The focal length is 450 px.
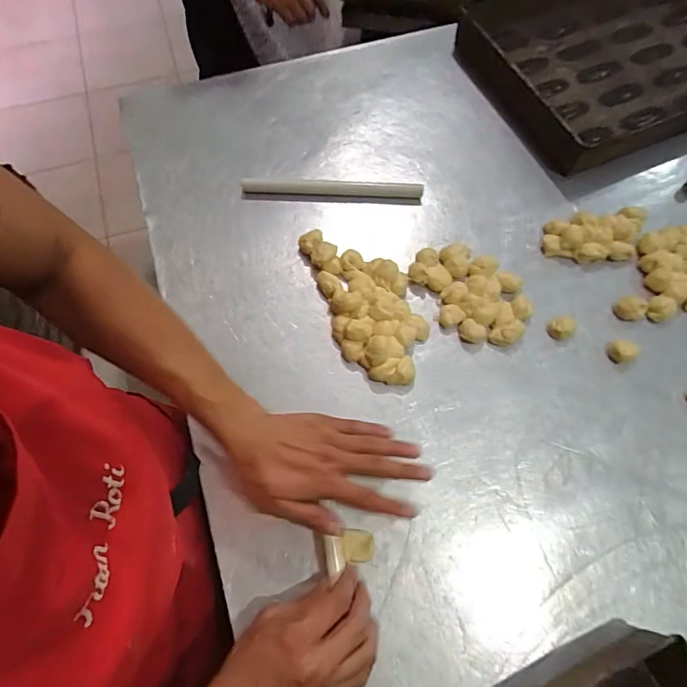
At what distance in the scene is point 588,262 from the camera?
2.095 feet

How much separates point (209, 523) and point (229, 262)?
34.8 cm

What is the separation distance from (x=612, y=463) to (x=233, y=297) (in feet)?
1.713

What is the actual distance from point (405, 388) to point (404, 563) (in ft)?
0.655

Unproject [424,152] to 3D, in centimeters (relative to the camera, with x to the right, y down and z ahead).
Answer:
(13.2, -31.2, 73.5)

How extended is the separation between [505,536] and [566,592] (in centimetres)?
8.1

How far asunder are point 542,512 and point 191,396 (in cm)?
40.8

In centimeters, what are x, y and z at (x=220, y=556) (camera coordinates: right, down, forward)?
(-13.2, 22.9, 48.2)

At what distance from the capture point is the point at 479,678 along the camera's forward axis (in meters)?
0.449

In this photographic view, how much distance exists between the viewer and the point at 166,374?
1.372 ft

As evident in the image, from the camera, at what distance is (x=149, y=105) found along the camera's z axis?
2.340ft

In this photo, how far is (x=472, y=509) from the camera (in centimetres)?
51.2

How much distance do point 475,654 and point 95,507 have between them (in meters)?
0.402

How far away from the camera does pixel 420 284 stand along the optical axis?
616mm

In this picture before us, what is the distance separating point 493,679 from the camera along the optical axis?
448 mm

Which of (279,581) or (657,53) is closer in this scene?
(279,581)

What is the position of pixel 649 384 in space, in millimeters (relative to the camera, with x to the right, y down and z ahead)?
(392, 53, 576)

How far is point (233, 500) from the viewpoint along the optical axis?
514 mm

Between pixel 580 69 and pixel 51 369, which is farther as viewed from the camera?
pixel 580 69

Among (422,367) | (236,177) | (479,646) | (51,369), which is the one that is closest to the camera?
(51,369)

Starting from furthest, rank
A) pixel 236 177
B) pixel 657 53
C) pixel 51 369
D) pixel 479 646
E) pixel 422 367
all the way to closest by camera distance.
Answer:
pixel 657 53 > pixel 236 177 > pixel 422 367 > pixel 479 646 > pixel 51 369

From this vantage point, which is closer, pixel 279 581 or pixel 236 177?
pixel 279 581

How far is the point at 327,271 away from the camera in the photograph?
2.029ft
